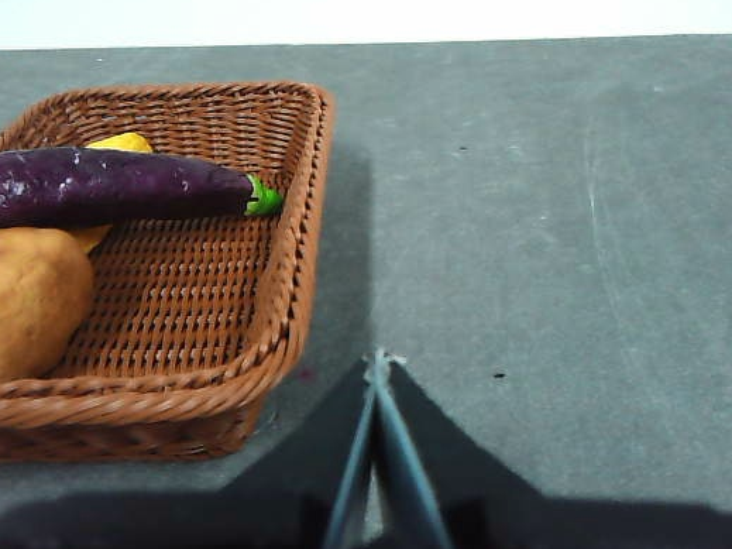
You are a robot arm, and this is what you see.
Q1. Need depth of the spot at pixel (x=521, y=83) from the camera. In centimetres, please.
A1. Looks like 58.6 cm.

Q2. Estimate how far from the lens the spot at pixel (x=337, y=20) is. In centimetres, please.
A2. Estimated at 68.4 cm.

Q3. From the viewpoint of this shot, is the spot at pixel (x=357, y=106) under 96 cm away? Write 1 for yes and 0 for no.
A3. 1

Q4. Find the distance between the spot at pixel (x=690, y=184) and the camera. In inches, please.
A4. It's 16.6 in away.

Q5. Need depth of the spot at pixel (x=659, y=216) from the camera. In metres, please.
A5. Estimated at 0.391 m.

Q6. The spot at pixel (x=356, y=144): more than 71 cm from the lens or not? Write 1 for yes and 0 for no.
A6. 0

